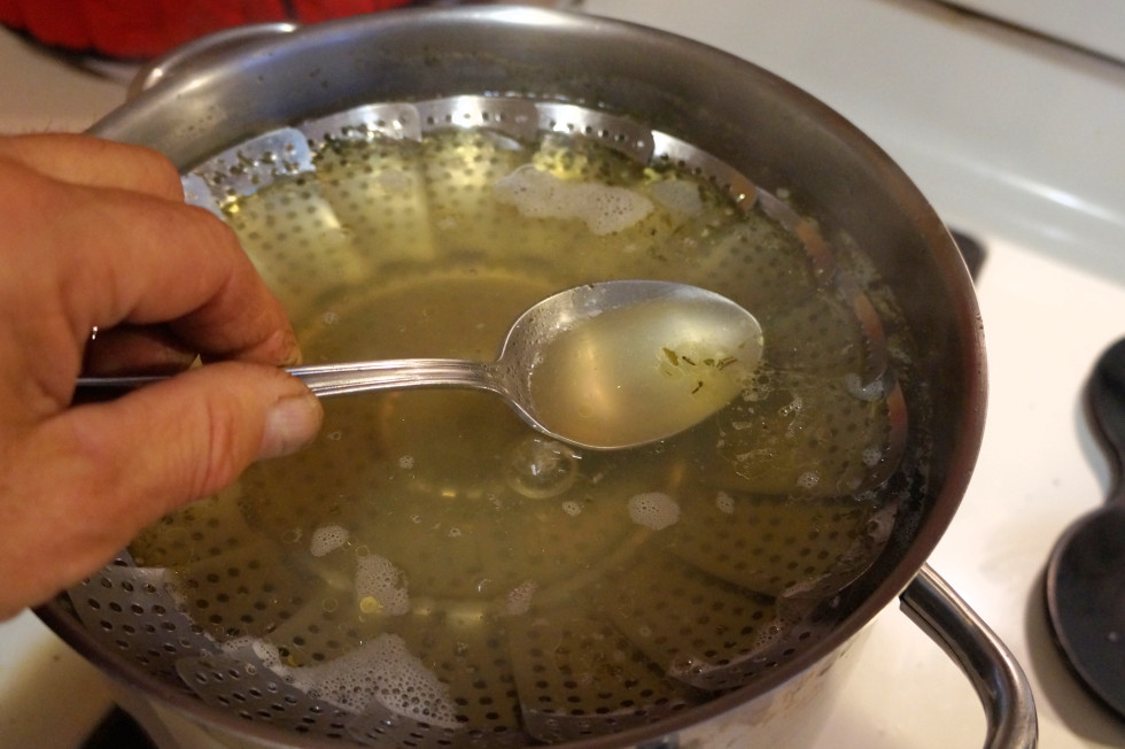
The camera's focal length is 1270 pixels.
the spoon at (583, 363) span across - 0.042 m
the spoon handle at (354, 376) ↔ the spoon at (583, 363) distance - 0.070 m
the spoon at (583, 363) distance from viewpoint - 0.341 m
